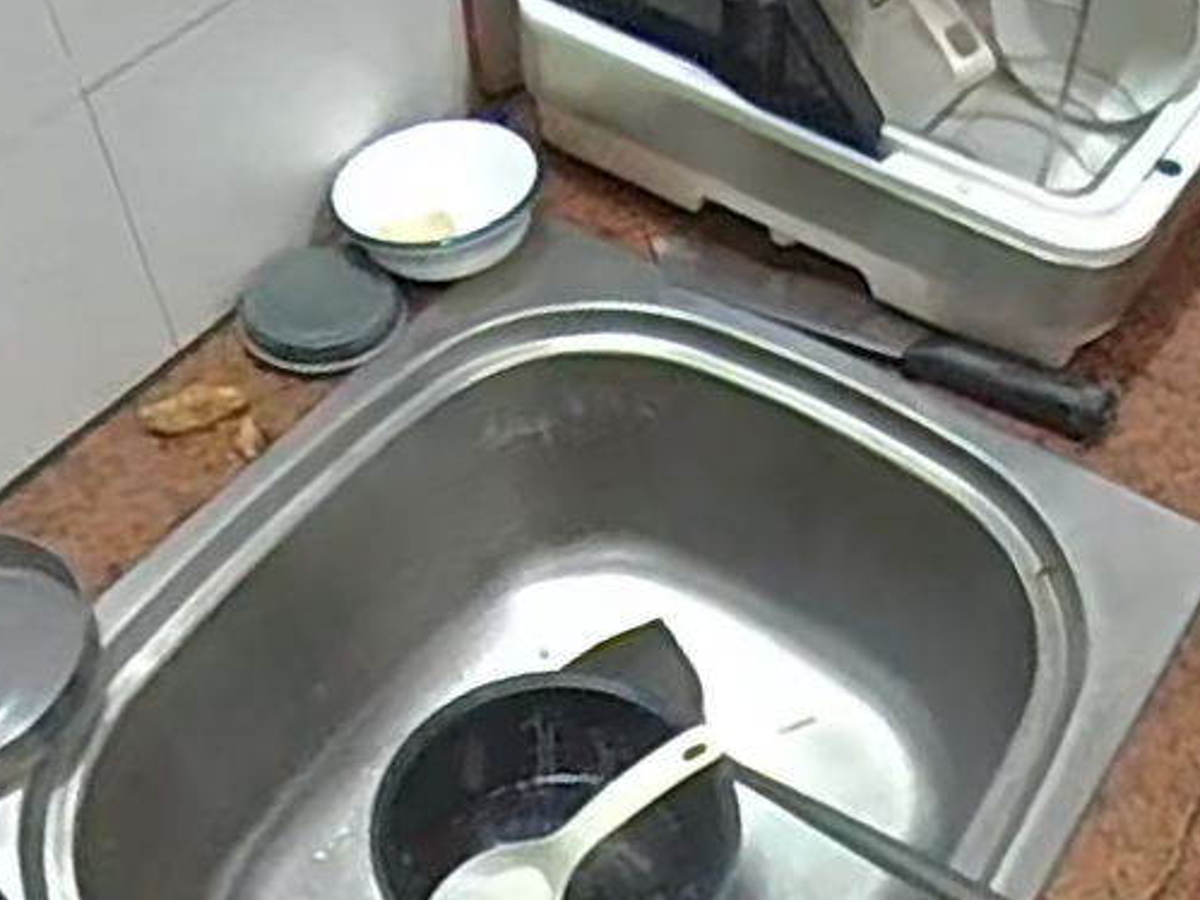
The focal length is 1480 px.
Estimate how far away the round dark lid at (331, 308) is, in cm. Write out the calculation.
Endpoints: (235, 308), (406, 308)
True size ~ 9.1 cm
Size in pixels = 406 - 235 = 171 px
Depth = focal length * true size / size in pixels = 1480 * 9.1 / 171 = 78.8 cm
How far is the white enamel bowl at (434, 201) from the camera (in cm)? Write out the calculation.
Endpoints: (328, 194), (537, 194)
True size ~ 11.5 cm
Size in pixels = 537 - 328 = 209 px
Depth = focal length * true size / size in pixels = 1480 * 11.5 / 209 = 81.4 cm
